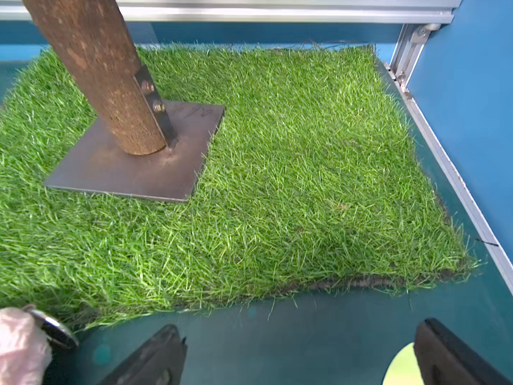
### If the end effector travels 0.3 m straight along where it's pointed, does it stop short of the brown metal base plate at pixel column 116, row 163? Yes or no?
no

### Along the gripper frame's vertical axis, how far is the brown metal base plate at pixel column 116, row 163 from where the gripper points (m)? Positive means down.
-0.011

